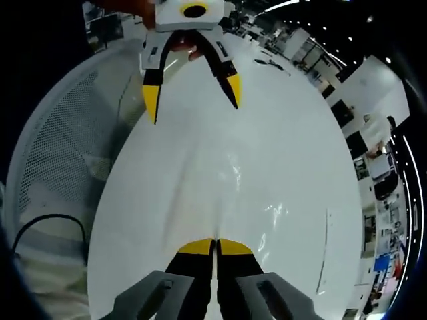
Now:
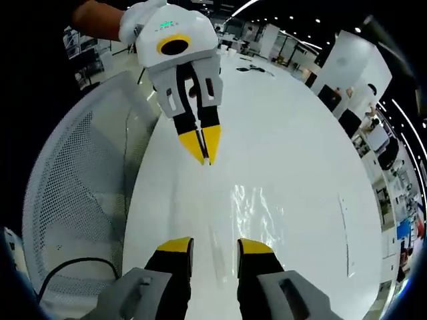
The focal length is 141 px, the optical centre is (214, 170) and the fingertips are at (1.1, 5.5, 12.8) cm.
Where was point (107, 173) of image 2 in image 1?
[97, 135]
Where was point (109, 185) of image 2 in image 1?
[96, 146]
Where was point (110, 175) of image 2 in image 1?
[100, 138]
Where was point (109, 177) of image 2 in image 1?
[99, 139]
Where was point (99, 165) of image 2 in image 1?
[91, 125]
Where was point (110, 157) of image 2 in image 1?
[103, 118]
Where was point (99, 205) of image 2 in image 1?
[82, 165]
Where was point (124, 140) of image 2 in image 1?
[120, 104]
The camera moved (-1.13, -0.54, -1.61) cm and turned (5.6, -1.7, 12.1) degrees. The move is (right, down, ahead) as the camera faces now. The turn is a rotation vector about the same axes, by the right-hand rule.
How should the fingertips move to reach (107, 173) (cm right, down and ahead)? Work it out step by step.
In image 1: (97, 135)
Lens distortion: too large to triangulate
Depth by eye ≈ 19.8 cm
Right of the camera ≈ -19.0 cm
Down from the camera ≈ 0.6 cm
From the fingertips = (right, down, depth) - fingertips = (-19.0, 0.6, 19.8) - (1.1, 5.5, 12.8) = (-20.1, -4.9, 7.0) cm
Between the fingers? no
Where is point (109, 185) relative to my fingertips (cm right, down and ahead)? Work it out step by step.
In image 1: (96, 146)
Lens distortion: too large to triangulate
Depth by eye ≈ 19.9 cm
Right of the camera ≈ -18.8 cm
Down from the camera ≈ 2.6 cm
From the fingertips = (right, down, depth) - fingertips = (-18.8, 2.6, 19.9) - (1.1, 5.5, 12.8) = (-19.9, -2.9, 7.1) cm
Between the fingers? no
